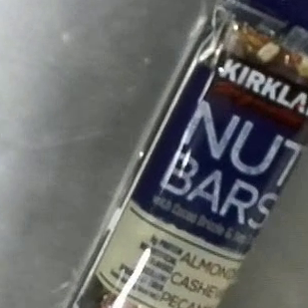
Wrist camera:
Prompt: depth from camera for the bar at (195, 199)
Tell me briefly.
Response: The bar at (195, 199) sits 18.8cm from the camera.

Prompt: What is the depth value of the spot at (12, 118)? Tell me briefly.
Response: From the viewpoint of this photo, the spot at (12, 118) is 19.5cm away.

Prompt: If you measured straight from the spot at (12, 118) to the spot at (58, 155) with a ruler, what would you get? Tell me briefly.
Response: The spot at (58, 155) lies at a distance from the spot at (12, 118) of about 1.6cm.

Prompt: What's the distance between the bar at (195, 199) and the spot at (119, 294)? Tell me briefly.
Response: The spot at (119, 294) lies at a distance from the bar at (195, 199) of about 3.3cm.

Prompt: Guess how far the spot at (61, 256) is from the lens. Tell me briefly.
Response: The range from the camera to the spot at (61, 256) is 20.7cm.

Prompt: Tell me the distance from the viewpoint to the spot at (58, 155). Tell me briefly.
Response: The spot at (58, 155) lies at roughly 20.0cm from the camera.

